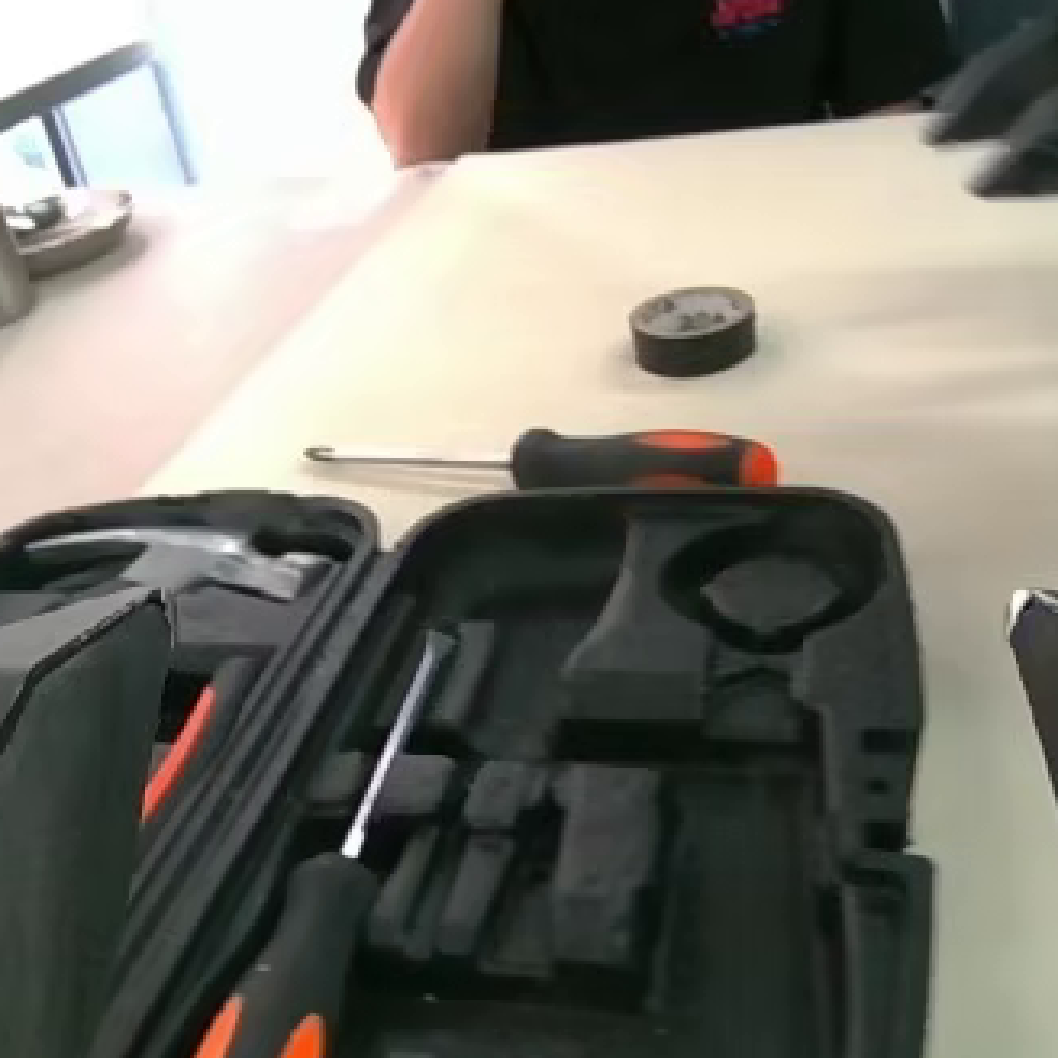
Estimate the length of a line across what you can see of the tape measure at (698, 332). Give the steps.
True span ≈ 4.8 cm
Edge pixels: (633, 332), (756, 332)
Span in pixels = 756 − 633 = 123 px
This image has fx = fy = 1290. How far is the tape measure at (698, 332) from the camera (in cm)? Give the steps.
Depth = focal length × true span ÷ span in pixels = 1290 × 4.8 ÷ 123 = 50.3 cm
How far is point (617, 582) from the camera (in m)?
0.33
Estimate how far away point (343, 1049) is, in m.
0.24
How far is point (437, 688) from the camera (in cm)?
31.9
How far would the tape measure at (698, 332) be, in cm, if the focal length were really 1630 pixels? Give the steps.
Depth = focal length × true span ÷ span in pixels = 1630 × 4.8 ÷ 123 = 63.6 cm
